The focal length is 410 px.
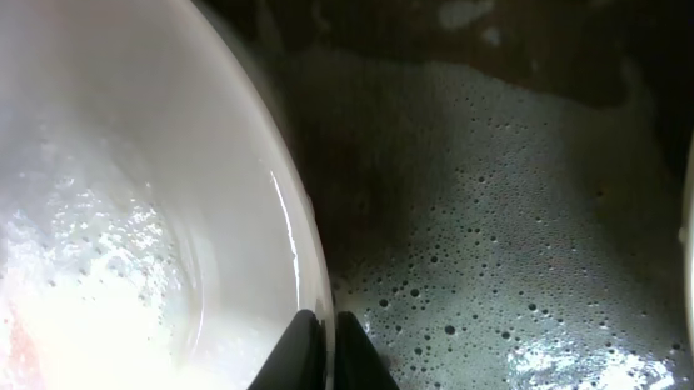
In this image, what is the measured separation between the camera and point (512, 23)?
3.33 inches

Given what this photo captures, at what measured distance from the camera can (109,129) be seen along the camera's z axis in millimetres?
107

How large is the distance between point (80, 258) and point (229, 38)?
0.261 feet

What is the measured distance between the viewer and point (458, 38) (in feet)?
0.287

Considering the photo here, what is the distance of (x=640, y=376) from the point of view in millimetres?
97

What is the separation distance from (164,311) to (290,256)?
0.045m

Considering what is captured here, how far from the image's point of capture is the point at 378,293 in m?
0.106

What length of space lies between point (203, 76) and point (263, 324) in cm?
6.6

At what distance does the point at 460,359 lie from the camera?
10.5 centimetres

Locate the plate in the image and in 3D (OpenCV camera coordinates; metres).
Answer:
[116, 209], at (-0.066, 0.004, 0.112)

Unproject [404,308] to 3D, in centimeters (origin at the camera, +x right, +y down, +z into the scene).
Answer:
(1.4, 2.9, 10.5)

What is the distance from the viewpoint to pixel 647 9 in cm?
7.9

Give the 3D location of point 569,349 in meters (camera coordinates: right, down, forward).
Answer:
(0.052, 0.036, 0.099)

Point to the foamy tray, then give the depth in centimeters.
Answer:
[490, 209], 9.5 centimeters

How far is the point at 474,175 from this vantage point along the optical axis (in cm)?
9.4

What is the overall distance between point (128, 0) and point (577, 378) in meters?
0.142

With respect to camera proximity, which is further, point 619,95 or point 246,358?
point 246,358
